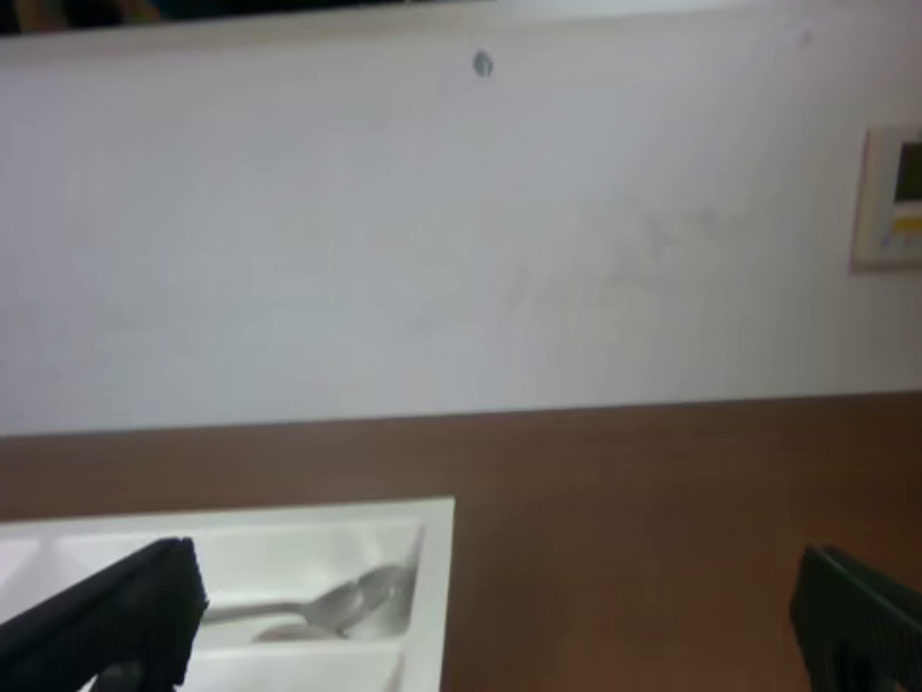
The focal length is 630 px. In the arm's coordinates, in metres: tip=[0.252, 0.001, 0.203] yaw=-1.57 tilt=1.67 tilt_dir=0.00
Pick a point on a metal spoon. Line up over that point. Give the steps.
Metal spoon: at (346, 604)
Where the gripper would land: below the picture
Gap right in the picture ≈ -0.104 m
Gap up in the picture ≈ 0.227 m
Picture right, in the arm's axes = (cos(yaw), sin(yaw)) = (cos(-1.57), sin(-1.57)) = (0.001, -1.000)
Picture up, in the arm's axes = (-sin(yaw), cos(yaw)) = (1.000, 0.001)
Move = gap right × picture right + gap up × picture up = -0.104 × (0.001, -1.000) + 0.227 × (1.000, 0.001) = (0.227, 0.104) m
Target = tip + move = (0.252, 0.001) + (0.227, 0.104) = (0.479, 0.105) m
Distance to move = √(0.227² + 0.104²) = 0.250 m
Lined up before the move (within 0.02 m)? 0.250 ≥ 0.02, so no
